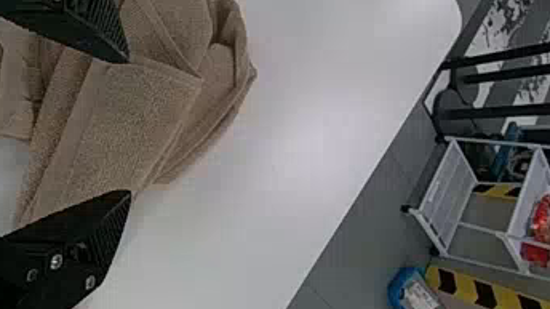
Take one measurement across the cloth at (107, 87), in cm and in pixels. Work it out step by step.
True size ≈ 23.2 cm
Opposite edges: (25, 139), (237, 7)
Size in the image = √((237 − 25)² + (139 − 7)²) = 250 px
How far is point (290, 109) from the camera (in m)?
0.427
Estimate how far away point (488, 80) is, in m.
2.107
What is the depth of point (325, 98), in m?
0.460
